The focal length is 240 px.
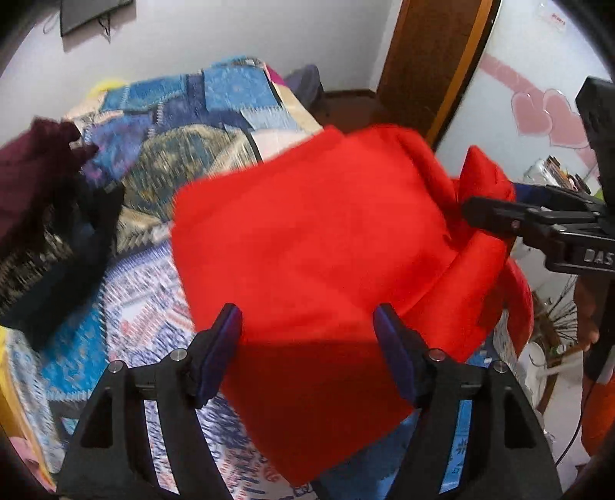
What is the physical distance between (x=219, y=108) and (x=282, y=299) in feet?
1.745

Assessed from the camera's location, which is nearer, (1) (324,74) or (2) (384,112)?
(1) (324,74)

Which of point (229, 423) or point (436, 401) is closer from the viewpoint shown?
point (436, 401)

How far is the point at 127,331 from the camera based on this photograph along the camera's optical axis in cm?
16.7

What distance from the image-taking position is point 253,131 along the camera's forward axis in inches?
11.35

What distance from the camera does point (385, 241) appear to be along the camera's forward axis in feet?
0.480

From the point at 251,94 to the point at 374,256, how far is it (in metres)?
0.587

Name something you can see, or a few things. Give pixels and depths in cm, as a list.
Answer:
- red garment (327, 246): 14.7 cm
- patchwork bedspread (192, 127): 30.0 cm

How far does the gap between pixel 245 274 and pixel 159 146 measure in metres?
0.275

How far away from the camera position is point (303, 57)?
1195 mm

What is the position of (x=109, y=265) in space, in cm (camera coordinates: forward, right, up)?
(21.5, -24.5, -1.9)

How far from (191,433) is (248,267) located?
10.6 cm

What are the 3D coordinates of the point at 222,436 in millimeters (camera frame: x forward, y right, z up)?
(119, -60, -131)

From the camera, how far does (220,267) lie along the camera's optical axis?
0.142 metres

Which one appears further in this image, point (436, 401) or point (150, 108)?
point (150, 108)

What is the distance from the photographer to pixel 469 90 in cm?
69.0

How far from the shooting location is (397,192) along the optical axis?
0.166m

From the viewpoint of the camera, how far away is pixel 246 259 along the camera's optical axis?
0.468 ft
